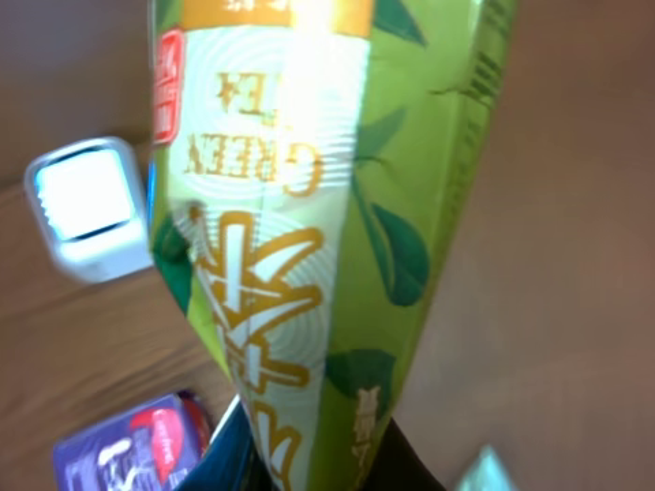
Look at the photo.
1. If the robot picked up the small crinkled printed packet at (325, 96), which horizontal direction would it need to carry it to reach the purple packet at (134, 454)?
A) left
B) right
A
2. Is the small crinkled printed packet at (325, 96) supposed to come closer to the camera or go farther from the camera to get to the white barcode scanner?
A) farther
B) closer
A
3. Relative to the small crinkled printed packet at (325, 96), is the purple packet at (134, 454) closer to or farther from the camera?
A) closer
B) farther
B
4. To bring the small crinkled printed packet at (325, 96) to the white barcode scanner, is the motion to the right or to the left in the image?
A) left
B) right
A
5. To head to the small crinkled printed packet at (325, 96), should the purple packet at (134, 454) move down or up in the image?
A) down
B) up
B
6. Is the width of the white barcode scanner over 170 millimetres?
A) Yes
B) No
B
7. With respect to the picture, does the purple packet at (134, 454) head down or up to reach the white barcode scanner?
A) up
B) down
A
